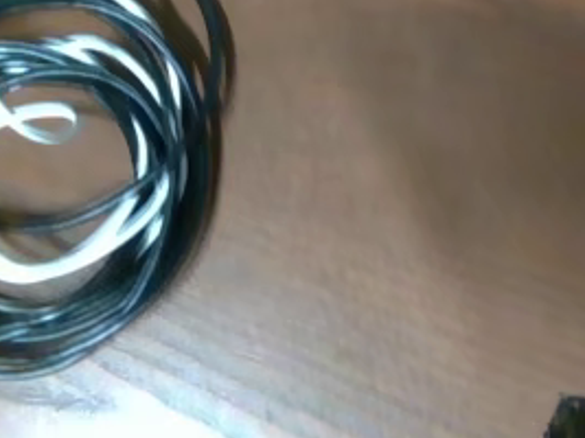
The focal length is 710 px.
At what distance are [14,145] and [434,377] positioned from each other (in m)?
0.182

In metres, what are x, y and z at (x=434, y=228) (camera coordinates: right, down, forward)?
(0.047, 0.003, 0.252)

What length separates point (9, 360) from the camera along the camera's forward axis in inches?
10.06

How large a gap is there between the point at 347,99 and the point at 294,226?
4.9 centimetres

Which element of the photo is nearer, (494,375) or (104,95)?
(494,375)

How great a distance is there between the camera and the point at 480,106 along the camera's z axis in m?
0.254

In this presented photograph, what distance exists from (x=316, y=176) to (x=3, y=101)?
13.0cm

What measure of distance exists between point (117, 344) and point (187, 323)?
0.029 meters

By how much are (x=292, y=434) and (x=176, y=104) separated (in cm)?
12.5

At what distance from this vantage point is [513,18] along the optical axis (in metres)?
0.256

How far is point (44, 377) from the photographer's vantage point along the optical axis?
264mm

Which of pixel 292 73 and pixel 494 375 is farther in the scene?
pixel 292 73

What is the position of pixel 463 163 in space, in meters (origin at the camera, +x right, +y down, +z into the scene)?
(0.057, -0.019, 0.253)

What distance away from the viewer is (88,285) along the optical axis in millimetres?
251

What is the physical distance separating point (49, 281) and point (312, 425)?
113 mm

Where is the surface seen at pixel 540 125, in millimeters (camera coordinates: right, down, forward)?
(81, -31, 251)

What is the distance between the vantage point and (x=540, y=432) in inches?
9.45

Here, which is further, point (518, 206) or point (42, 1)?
point (42, 1)

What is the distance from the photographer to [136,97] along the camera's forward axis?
0.259 metres

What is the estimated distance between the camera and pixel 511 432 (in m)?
0.241

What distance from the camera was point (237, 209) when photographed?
26.1cm
